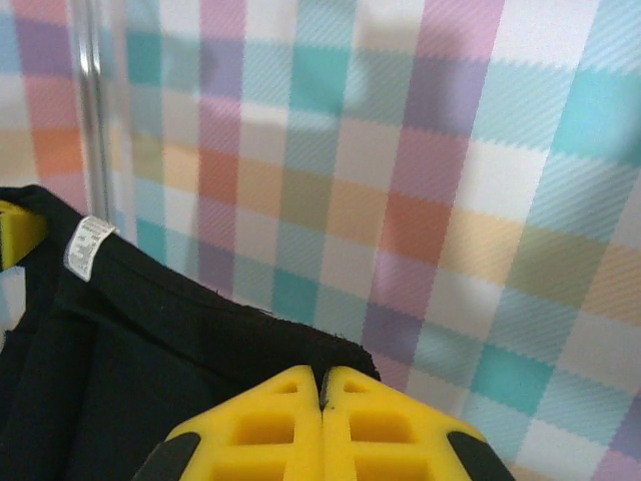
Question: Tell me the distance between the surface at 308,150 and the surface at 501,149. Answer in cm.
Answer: ~26.2 cm

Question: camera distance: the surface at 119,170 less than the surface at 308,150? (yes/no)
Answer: No

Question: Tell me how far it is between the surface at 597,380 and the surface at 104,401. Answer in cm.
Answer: ~55.1 cm

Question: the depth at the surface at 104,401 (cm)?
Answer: ~20.5 cm

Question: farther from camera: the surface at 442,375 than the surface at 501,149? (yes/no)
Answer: Yes

